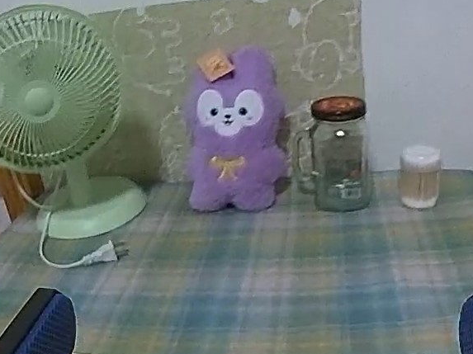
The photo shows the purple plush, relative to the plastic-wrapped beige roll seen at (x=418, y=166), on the left.
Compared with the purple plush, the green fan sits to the left in the photo.
